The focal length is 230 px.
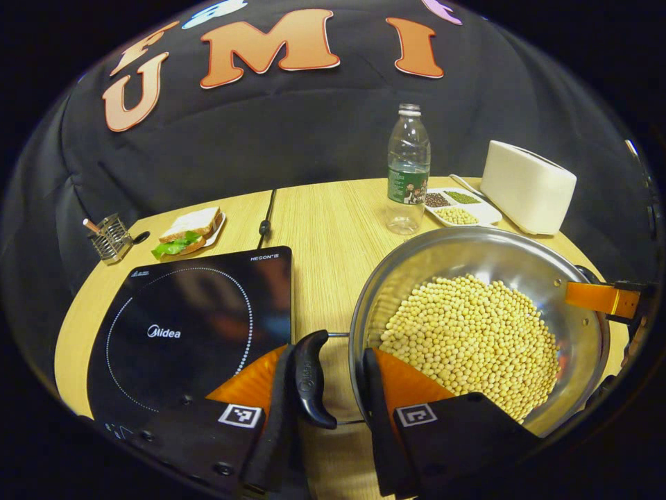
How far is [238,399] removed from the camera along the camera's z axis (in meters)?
0.07

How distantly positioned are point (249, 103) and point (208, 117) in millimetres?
123

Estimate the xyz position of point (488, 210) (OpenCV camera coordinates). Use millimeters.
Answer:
(336, -97, 388)

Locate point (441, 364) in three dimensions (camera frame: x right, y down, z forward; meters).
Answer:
(0.097, 0.114, 0.154)

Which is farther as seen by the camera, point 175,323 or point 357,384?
point 175,323

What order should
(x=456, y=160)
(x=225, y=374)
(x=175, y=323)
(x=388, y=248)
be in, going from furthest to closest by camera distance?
1. (x=456, y=160)
2. (x=388, y=248)
3. (x=175, y=323)
4. (x=225, y=374)

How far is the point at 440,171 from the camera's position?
25.13 inches

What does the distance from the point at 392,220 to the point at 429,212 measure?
0.354ft

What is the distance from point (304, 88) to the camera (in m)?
0.41

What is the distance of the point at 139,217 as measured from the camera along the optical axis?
2.041 ft

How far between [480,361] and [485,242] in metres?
0.15

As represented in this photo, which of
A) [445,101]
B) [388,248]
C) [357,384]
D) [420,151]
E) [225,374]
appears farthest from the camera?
[445,101]

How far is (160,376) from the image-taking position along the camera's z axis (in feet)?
0.39

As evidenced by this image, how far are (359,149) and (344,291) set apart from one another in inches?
18.69

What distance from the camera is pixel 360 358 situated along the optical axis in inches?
4.68

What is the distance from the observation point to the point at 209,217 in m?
0.39

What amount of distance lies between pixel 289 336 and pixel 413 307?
12.4 centimetres

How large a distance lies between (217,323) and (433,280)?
23.0 centimetres

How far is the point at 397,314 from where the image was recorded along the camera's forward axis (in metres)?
0.20

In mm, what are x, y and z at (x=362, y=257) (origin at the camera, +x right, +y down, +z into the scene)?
(43, 13, 323)

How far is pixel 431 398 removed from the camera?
7.0 centimetres

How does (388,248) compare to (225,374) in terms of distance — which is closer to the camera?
(225,374)

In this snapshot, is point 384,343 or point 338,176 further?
point 338,176
